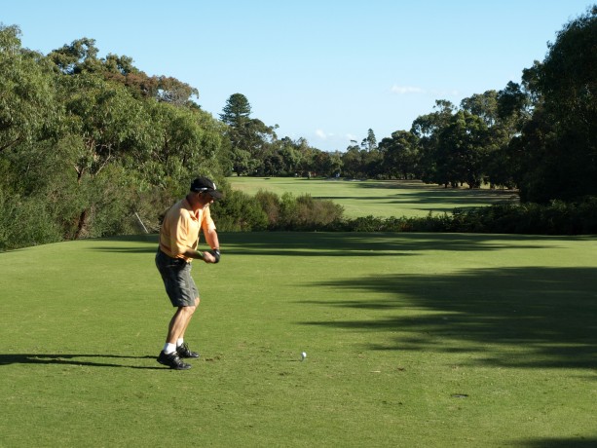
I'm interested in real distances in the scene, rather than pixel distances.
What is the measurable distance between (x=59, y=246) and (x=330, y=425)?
20.9 metres

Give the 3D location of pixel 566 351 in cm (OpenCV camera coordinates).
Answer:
(314, 149, 986)

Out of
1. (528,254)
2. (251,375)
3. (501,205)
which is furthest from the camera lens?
(501,205)

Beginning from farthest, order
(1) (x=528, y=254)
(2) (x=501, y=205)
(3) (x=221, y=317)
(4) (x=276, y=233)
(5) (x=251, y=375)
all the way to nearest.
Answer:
1. (2) (x=501, y=205)
2. (4) (x=276, y=233)
3. (1) (x=528, y=254)
4. (3) (x=221, y=317)
5. (5) (x=251, y=375)

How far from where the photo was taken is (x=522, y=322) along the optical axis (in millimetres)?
12062

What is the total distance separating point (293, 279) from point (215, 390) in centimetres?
985

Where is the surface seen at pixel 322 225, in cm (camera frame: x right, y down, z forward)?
(152, 9, 5247)

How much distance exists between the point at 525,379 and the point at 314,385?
215 cm

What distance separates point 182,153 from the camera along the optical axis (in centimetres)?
6097

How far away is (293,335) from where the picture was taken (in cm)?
1095

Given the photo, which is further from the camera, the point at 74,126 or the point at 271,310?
the point at 74,126

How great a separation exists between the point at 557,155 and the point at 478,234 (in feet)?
69.5

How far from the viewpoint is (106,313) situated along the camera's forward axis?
1288 centimetres

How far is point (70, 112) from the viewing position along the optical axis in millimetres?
48094

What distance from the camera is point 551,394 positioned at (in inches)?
306

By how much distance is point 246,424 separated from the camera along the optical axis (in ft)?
22.3

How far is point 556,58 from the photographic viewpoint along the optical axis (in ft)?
107

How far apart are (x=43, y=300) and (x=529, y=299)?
8.37 meters

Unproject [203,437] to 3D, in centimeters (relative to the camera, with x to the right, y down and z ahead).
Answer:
(-73, 163, 642)

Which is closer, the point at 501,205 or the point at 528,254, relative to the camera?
the point at 528,254

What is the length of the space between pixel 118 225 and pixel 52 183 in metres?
6.95

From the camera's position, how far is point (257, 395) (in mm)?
7750
